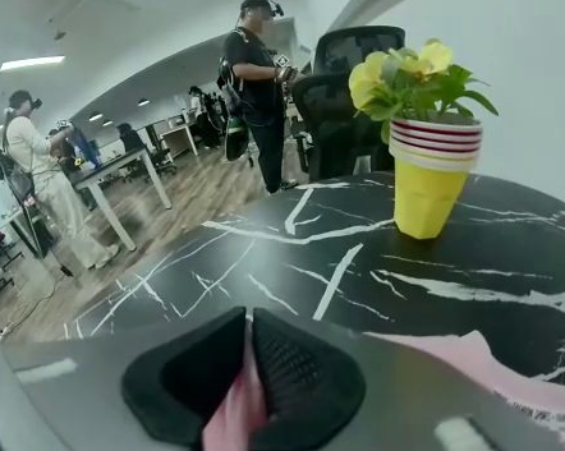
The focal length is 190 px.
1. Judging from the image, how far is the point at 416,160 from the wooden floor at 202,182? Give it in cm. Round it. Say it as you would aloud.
two hundred sixty-seven centimetres
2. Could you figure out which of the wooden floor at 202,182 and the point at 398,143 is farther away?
the wooden floor at 202,182
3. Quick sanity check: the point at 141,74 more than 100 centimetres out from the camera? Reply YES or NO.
YES
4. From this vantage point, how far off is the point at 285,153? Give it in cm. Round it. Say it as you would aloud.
two hundred seventy-four centimetres
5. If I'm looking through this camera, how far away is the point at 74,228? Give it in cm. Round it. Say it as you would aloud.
one hundred three centimetres
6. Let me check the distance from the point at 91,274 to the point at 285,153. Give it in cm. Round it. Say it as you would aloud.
two hundred seventy-seven centimetres
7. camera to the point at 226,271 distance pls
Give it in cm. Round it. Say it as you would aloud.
eighteen centimetres
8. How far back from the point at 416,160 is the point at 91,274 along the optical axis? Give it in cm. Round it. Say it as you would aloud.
one hundred nine centimetres
